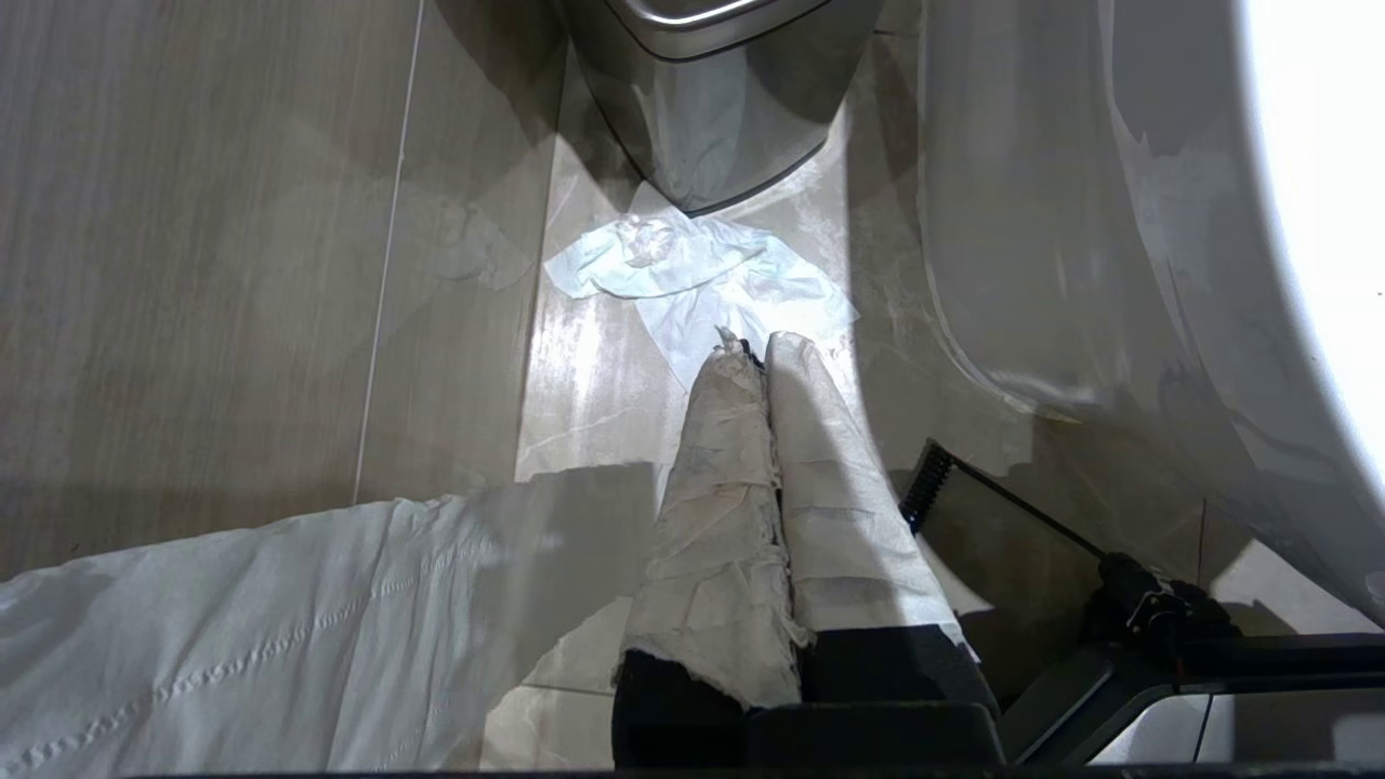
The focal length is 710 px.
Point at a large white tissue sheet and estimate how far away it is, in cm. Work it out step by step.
Pixel: (709, 274)
Edge pixels: (657, 345), (750, 227)
Size in the image = sqrt((750 - 657)^2 + (345 - 227)^2) = 150 px
True size ≈ 13.5 cm
Depth = focal length * true size / size in the image = 710 * 13.5 / 150 = 63.9 cm
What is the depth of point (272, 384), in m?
0.288
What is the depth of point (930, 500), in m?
0.639
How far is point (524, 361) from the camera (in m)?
0.631
